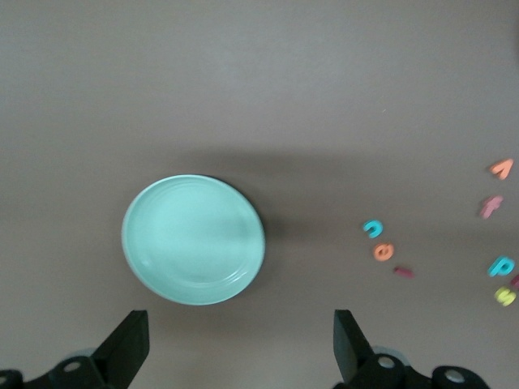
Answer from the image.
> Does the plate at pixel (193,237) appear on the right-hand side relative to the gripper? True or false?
false
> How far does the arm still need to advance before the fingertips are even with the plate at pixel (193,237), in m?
0.291 metres forward.
